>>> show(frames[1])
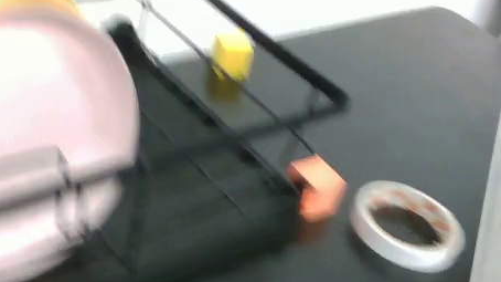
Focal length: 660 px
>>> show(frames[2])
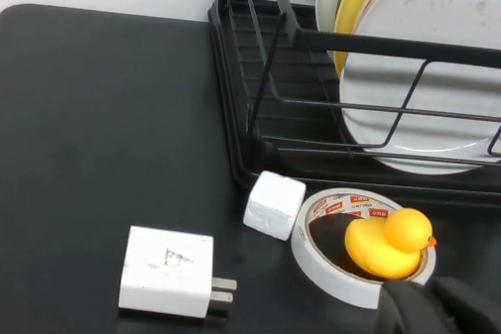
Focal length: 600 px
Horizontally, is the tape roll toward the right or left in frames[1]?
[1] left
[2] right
[2]

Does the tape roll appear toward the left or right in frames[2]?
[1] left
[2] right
[2]

